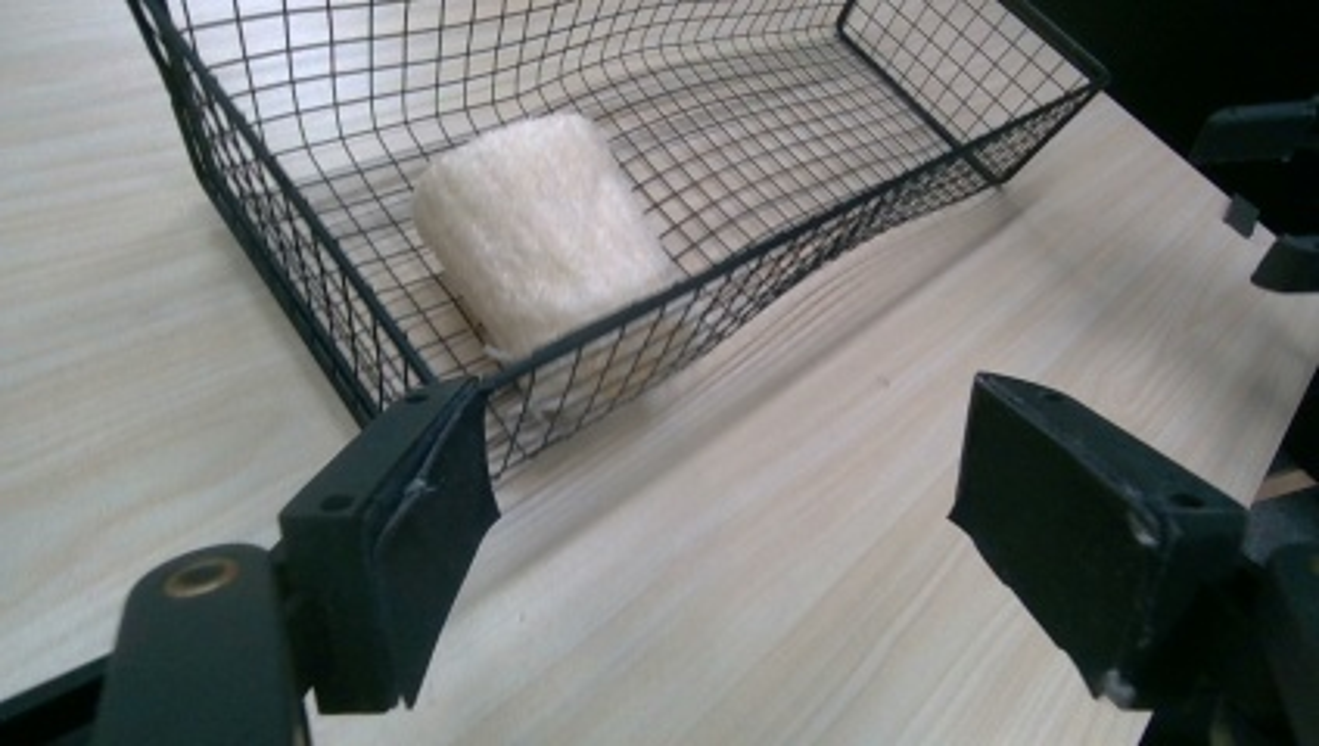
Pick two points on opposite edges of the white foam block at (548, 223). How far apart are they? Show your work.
Physical size: about 6.0 cm
Edge pixels: (445, 279), (623, 183)
Apparent size = sqrt((623 - 445)^2 + (279 - 183)^2) = 202 px
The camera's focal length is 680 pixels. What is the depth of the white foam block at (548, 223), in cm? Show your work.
Depth = focal length * physical size / apparent size = 680 * 6.0 / 202 = 20.2 cm
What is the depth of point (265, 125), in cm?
24.6
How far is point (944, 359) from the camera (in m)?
0.303
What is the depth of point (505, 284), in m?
0.187
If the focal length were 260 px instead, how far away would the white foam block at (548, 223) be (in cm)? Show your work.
Depth = focal length * physical size / apparent size = 260 * 6.0 / 202 = 7.7 cm
